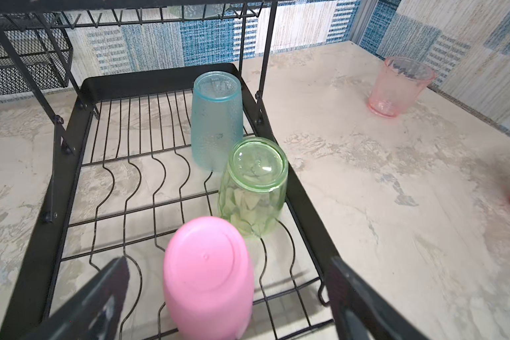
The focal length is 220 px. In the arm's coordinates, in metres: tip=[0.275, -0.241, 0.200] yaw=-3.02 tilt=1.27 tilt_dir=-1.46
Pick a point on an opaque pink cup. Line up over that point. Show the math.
Opaque pink cup: at (208, 270)
Where the gripper would land: (219, 308)
Gap right in the picture: about -0.008 m
Gap up in the picture: about 0.020 m
Picture right, in the arm's axes = (cos(yaw), sin(yaw)) = (cos(-3.02), sin(-3.02)) = (-0.993, -0.121)
Picture up, in the arm's axes = (-sin(yaw), cos(yaw)) = (0.121, -0.993)
Move = gap right * picture right + gap up * picture up = -0.008 * (-0.993, -0.121) + 0.020 * (0.121, -0.993) = (0.010, -0.019) m
Target = tip + move = (0.275, -0.241) + (0.010, -0.019) = (0.285, -0.260) m
Length of the move = sqrt(0.010^2 + (-0.019)^2) = 0.021 m
Lined up before the move (within 0.02 m)? 0.021 >= 0.02, so no
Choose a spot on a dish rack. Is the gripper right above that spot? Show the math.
Dish rack: at (128, 187)
Where the gripper would land: (219, 308)
Gap right in the picture: about -0.125 m
Gap up in the picture: about 0.153 m
Picture right, in the arm's axes = (cos(yaw), sin(yaw)) = (cos(-3.02), sin(-3.02)) = (-0.993, -0.121)
Picture up, in the arm's axes = (-sin(yaw), cos(yaw)) = (0.121, -0.993)
Move = gap right * picture right + gap up * picture up = -0.125 * (-0.993, -0.121) + 0.153 * (0.121, -0.993) = (0.143, -0.137) m
Target = tip + move = (0.275, -0.241) + (0.143, -0.137) = (0.418, -0.378) m
Length of the move = sqrt(0.143^2 + (-0.137)^2) = 0.198 m
Lined up (within 0.02 m)? 0.198 >= 0.02, so no
